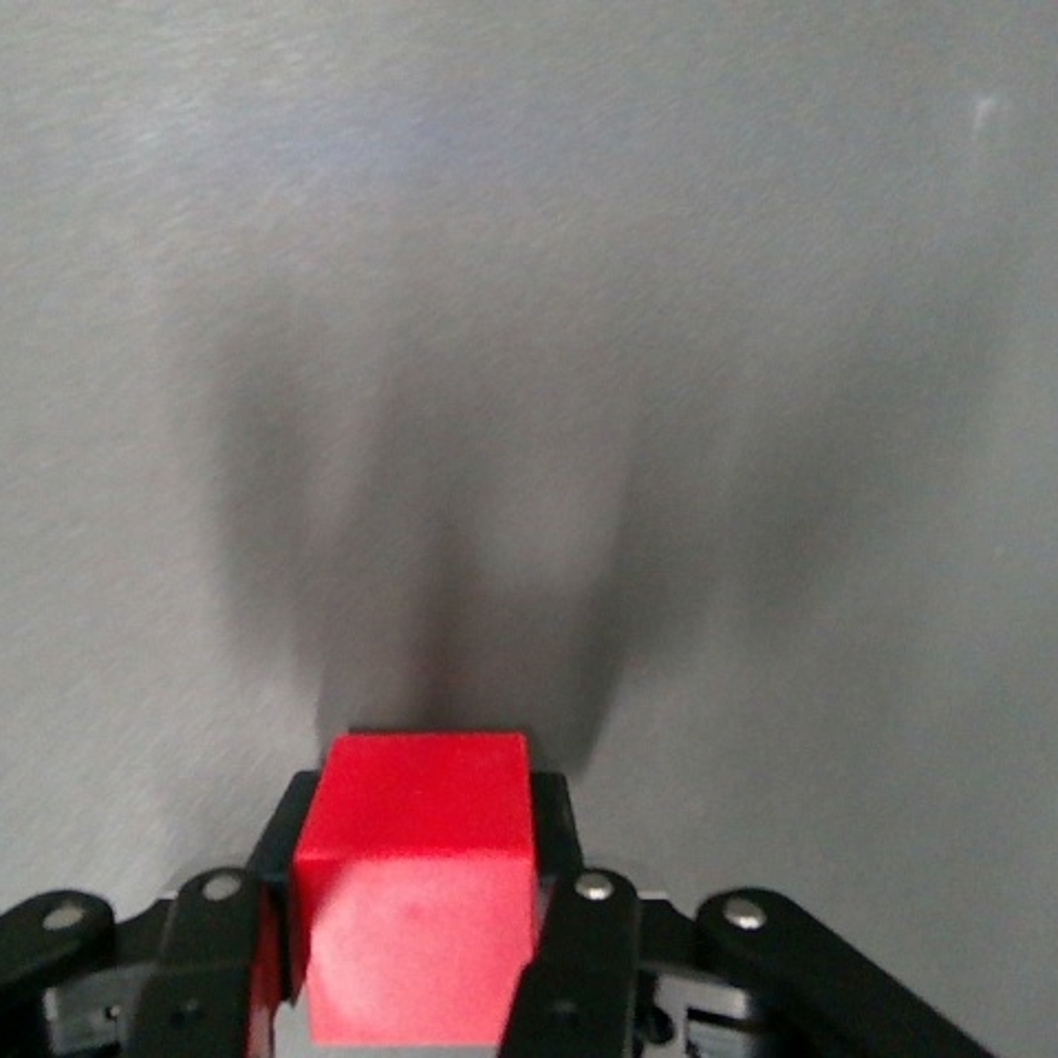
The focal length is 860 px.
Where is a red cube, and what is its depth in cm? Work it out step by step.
Location: (411, 884)
Opposite edges: (294, 889), (538, 889)
Apparent span = 538 − 294 = 244 px
Real span ≈ 3.3 cm
Distance = focal length × real span / apparent span = 860 × 3.3 / 244 = 11.6 cm
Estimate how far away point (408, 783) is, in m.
0.131
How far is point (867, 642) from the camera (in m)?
0.152
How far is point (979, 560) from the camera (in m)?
0.149
